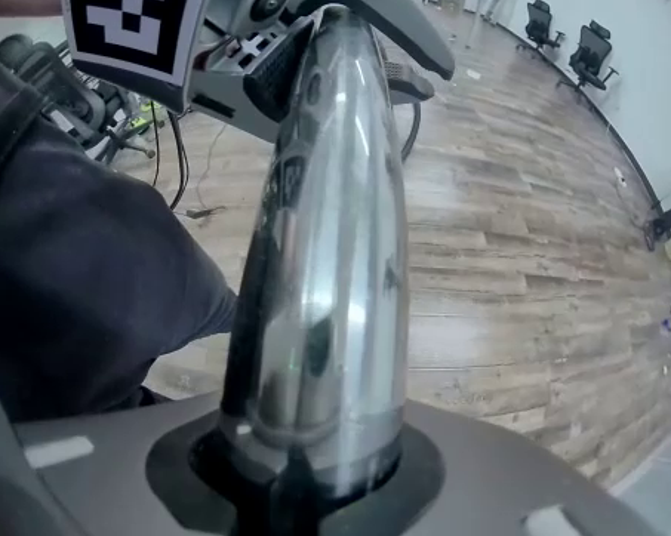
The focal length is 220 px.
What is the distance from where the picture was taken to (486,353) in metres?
0.791

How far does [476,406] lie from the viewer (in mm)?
718

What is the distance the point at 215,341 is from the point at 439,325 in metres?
0.863

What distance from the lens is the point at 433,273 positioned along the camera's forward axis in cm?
89.9

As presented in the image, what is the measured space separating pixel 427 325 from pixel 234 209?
3.149 ft

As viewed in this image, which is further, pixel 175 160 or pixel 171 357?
pixel 175 160

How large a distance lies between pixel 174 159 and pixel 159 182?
194 millimetres

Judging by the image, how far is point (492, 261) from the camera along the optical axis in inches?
36.62

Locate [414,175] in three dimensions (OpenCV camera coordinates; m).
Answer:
(0.399, -0.459, 1.080)

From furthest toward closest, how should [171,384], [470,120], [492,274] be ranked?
[470,120] → [492,274] → [171,384]

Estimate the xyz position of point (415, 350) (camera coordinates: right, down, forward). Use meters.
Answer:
(0.297, 0.297, 0.790)

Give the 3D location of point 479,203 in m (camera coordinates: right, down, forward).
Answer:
(0.722, -0.319, 1.040)

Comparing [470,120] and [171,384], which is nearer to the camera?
[171,384]

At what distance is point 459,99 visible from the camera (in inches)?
55.38

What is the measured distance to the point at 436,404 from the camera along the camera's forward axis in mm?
721

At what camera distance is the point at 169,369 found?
2.350 ft

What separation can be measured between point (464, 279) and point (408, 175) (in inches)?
21.99

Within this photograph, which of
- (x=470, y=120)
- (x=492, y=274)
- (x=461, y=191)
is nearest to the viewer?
(x=492, y=274)

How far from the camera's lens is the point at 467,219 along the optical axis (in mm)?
1000

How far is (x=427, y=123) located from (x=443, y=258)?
922mm

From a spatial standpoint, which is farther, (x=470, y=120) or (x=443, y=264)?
(x=470, y=120)

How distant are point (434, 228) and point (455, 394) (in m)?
0.674

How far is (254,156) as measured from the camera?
1.098 meters
